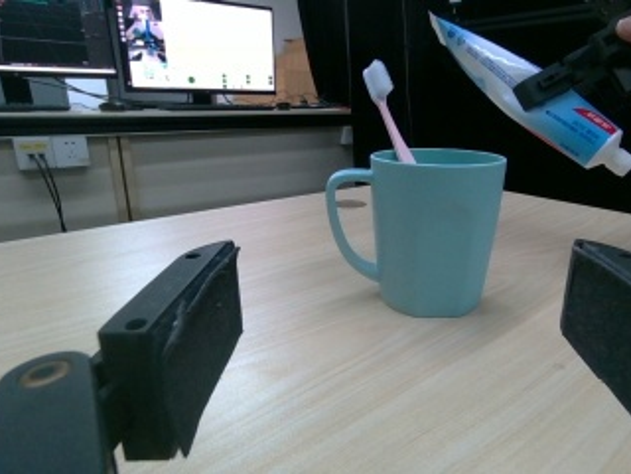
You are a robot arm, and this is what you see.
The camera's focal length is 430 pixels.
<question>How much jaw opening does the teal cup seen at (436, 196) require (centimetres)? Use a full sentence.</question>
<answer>The physical width of the teal cup seen at (436, 196) comes out to 10.9 cm.</answer>
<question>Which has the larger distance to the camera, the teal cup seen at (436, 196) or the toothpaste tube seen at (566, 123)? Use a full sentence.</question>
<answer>Of the pair the teal cup seen at (436, 196) and the toothpaste tube seen at (566, 123), the one farther out is the toothpaste tube.</answer>
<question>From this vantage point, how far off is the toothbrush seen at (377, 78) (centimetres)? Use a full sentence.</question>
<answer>The toothbrush seen at (377, 78) has a depth from the camera of 31.1 cm.</answer>
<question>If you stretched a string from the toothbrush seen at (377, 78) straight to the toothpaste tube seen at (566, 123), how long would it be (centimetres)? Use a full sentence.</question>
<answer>A straight line from the toothbrush seen at (377, 78) to the toothpaste tube seen at (566, 123) would be 15.4 cm long.</answer>
